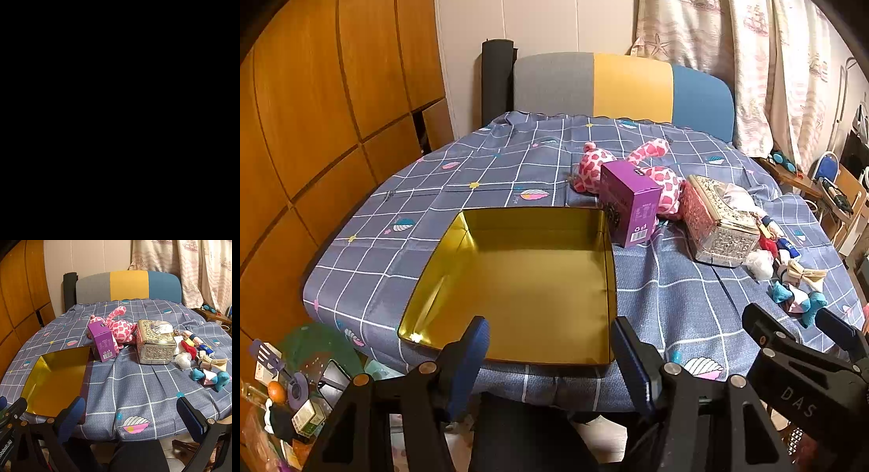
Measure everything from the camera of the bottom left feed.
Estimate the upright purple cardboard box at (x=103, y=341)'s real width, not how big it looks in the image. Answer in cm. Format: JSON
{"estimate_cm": 6.5}
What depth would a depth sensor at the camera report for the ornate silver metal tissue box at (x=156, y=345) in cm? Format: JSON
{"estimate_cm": 32.9}
